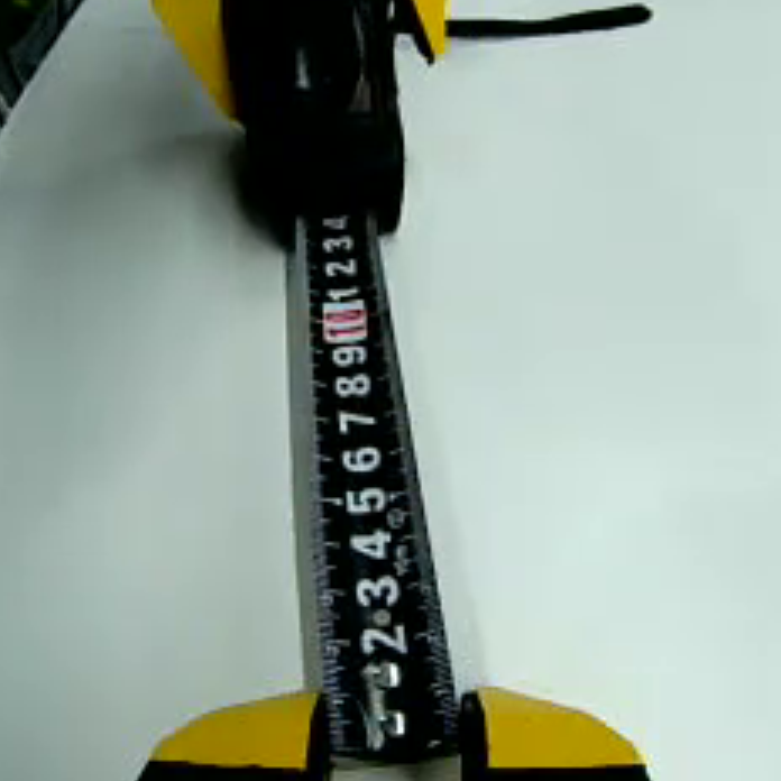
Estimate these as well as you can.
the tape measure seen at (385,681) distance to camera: 11.5 cm
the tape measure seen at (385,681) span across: 2.2 cm
